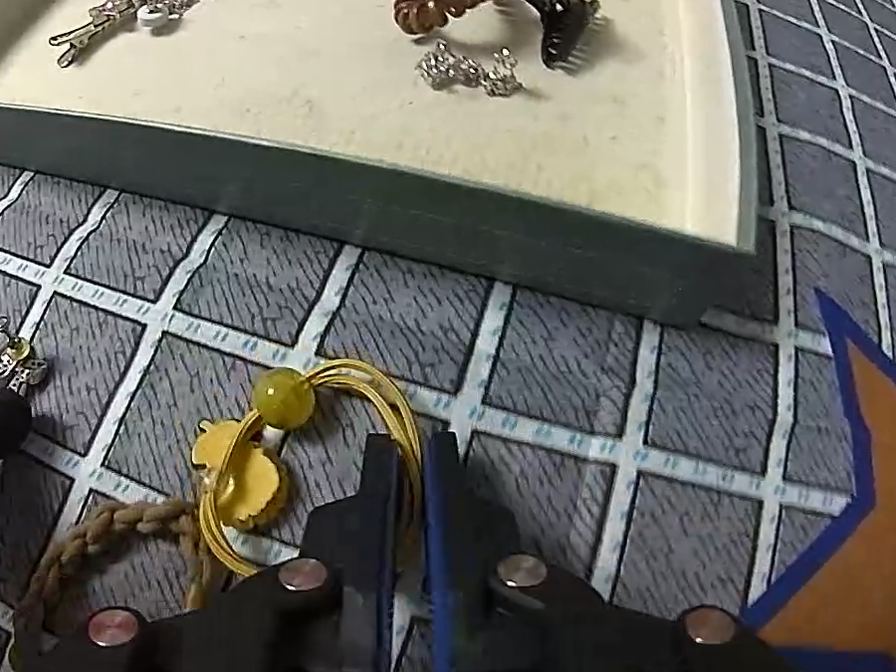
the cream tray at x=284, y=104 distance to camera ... 7.1 inches
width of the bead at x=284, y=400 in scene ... 0.5 inches
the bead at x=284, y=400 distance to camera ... 5.0 inches
